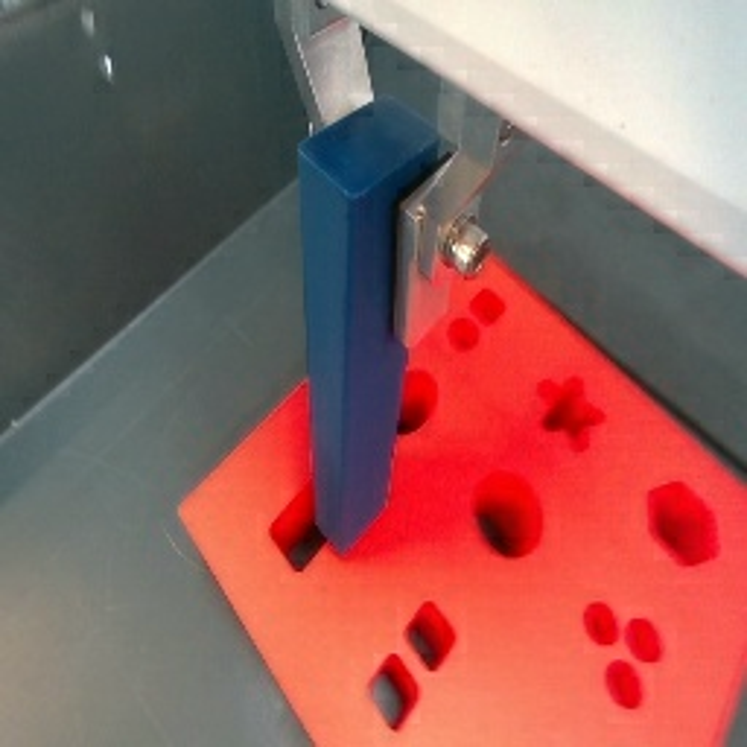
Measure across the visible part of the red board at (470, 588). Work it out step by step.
True size ~ 24.3 cm
Opposite edges: (293, 704), (695, 443)
Size in the image = sqrt((695 - 293)**2 + (704 - 443)**2) = 479 px
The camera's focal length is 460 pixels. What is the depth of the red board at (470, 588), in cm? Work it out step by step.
Distance from the camera = focal length * true size / size in the image = 460 * 24.3 / 479 = 23.3 cm
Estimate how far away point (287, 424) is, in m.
0.25
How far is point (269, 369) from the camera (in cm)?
32.2
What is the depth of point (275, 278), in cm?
35.7
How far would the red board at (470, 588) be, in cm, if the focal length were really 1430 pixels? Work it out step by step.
Distance from the camera = focal length * true size / size in the image = 1430 * 24.3 / 479 = 72.5 cm
